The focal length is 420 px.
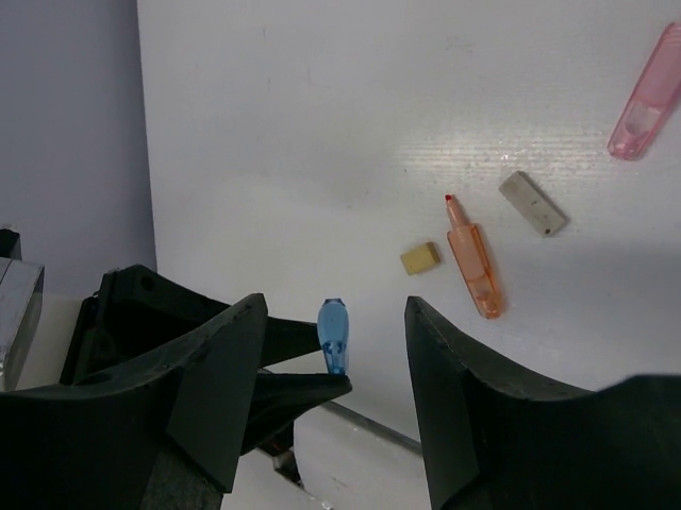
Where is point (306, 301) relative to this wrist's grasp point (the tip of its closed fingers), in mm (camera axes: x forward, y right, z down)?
(359, -46, 41)

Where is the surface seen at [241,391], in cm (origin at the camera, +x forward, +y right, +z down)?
(12.0, -3.1, 4.0)

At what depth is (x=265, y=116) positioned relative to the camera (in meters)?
0.503

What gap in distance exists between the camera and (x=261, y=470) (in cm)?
63.2

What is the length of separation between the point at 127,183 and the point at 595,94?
0.701m

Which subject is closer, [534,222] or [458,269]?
[534,222]

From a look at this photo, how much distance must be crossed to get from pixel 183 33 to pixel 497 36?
1.489ft

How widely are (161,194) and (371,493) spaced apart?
1.792 feet

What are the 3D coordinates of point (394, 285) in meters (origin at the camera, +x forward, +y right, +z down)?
(0.425, 0.045, 0.034)

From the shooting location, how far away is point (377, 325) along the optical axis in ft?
1.467

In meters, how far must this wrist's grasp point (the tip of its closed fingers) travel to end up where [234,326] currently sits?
0.044

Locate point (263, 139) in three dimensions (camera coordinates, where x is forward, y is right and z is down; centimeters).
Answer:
(51.2, -10.6, -13.8)

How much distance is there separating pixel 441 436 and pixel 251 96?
1.645 feet

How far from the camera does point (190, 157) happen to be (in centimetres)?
61.7

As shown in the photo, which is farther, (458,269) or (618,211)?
(458,269)

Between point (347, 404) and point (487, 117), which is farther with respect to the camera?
point (347, 404)

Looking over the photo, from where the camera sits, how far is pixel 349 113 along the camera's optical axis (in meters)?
0.426

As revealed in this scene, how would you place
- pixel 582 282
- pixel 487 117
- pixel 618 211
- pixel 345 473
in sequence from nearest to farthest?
pixel 618 211 < pixel 582 282 < pixel 487 117 < pixel 345 473

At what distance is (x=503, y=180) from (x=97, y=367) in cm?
30.6

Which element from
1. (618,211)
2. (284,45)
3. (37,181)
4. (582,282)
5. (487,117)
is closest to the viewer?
(618,211)

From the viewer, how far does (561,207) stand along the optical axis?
1.038ft

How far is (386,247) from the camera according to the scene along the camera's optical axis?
0.423 metres

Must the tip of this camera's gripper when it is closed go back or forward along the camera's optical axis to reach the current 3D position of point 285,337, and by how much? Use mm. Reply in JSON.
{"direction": "forward", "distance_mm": 83}

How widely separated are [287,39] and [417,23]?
0.543 ft

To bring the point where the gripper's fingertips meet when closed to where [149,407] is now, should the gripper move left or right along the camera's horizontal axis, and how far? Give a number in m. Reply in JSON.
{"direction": "left", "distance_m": 0.026}

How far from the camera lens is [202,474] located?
0.090 meters

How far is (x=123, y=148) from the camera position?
27.69 inches
